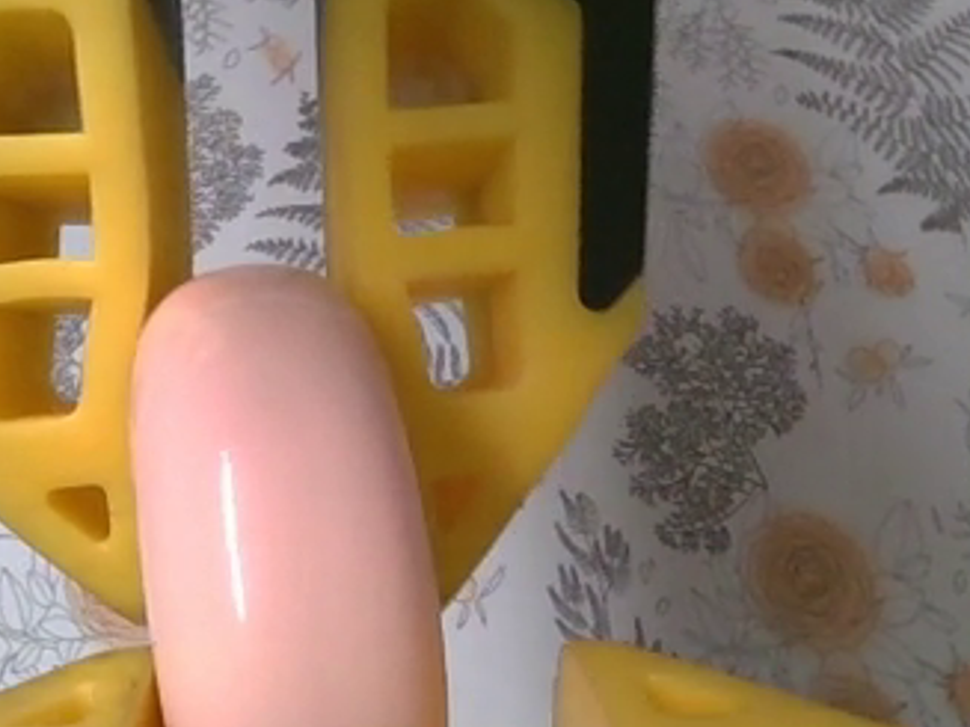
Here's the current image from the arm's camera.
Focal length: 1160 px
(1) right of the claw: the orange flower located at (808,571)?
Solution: yep
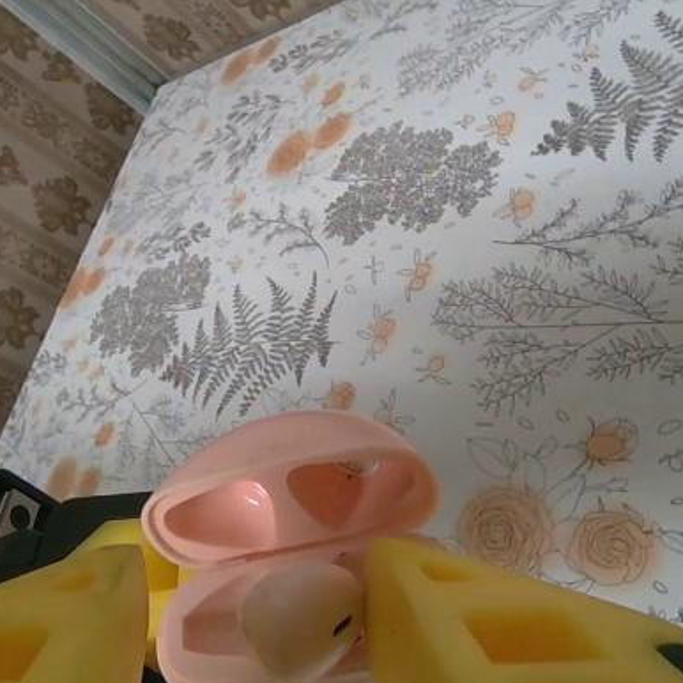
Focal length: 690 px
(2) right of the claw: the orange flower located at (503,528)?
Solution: yep
